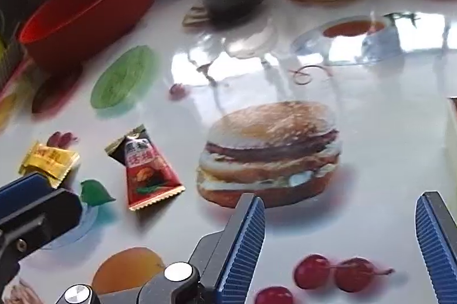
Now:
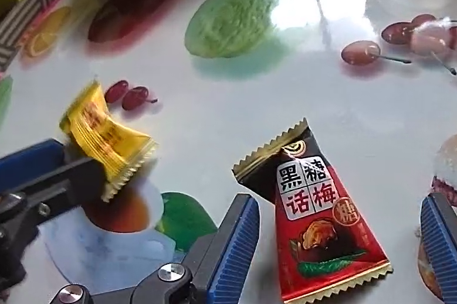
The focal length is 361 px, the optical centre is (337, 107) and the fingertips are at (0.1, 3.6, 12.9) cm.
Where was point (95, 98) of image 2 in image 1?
[41, 141]
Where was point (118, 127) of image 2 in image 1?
[58, 151]
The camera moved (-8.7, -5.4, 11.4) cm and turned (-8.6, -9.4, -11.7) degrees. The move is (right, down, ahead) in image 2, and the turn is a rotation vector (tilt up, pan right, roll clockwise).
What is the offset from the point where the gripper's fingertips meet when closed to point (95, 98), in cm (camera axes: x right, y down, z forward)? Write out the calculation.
Match in image 1: (41, 141)
Lens distortion: too large to triangulate
Estimated depth ≈ 16.6 cm
Right of the camera ≈ -13.2 cm
Down from the camera ≈ -0.5 cm
Offset = (right, down, depth) - fingertips = (-13.2, -0.5, 16.6) - (0.1, 3.6, 12.9) = (-13.3, -4.1, 3.7) cm
Between the fingers? no
